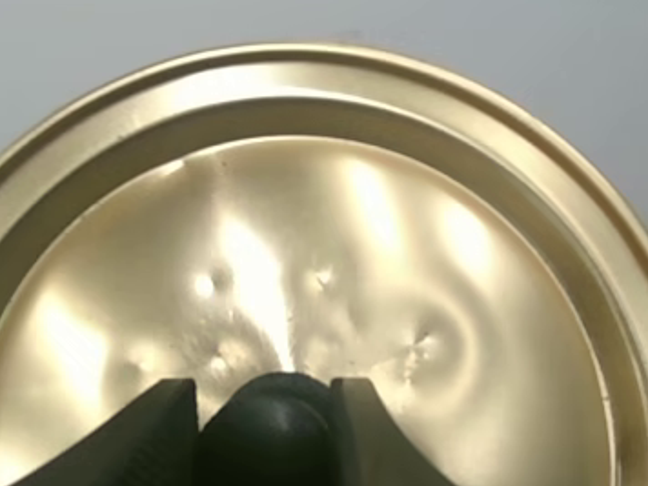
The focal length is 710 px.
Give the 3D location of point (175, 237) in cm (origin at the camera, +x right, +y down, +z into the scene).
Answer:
(-3.2, -0.1, 15.5)

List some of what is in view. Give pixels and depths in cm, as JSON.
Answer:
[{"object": "lid", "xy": [474, 341], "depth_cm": 14.8}]

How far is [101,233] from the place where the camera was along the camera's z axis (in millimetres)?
157

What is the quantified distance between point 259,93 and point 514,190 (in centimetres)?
5.7

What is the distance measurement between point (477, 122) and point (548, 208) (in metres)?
0.02

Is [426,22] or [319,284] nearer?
[319,284]

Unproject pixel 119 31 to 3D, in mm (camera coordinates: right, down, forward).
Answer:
(-84, -87, 290)

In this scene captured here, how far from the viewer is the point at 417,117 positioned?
5.78 inches

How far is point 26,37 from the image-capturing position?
0.28m

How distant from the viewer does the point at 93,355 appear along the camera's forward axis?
0.15m

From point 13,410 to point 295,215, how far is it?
73 mm

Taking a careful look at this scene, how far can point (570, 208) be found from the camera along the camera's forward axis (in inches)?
5.55

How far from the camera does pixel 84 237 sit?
0.16 metres

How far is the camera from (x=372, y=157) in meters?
0.16

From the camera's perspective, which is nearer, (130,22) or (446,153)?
(446,153)

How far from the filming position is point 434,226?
15.2cm

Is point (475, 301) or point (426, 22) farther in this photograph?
point (426, 22)
